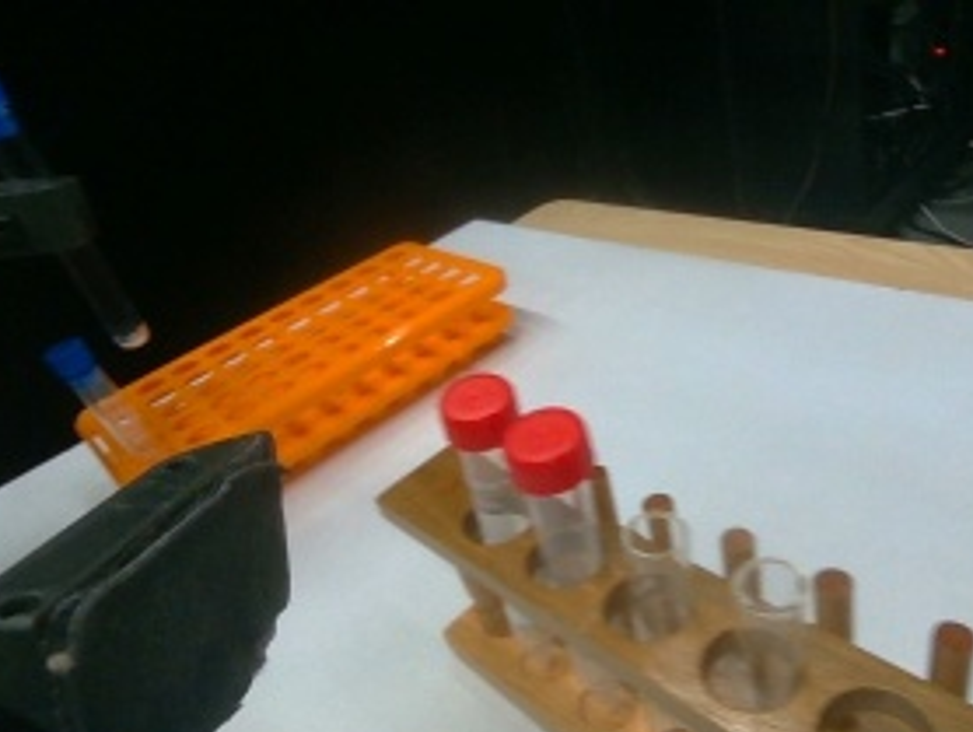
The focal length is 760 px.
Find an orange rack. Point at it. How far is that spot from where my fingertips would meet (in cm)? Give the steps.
Where the fingertips would meet: pixel (636, 464), depth: about 11.2 cm
Orange rack: pixel (313, 369), depth: about 42.4 cm
Forward = object depth - fingertip depth = 42.4 - 11.2 = 31.2 cm
Right of the fingertips: about -15.5 cm
Down from the fingertips: about -3.4 cm
Total distance = sqrt(forward^2 + right^2 + down^2) = sqrt(31.2^2 + (-15.5)^2 + (-3.4)^2) = 35.0 cm
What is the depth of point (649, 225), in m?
0.645
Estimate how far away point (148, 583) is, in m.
0.064
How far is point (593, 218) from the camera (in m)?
0.690
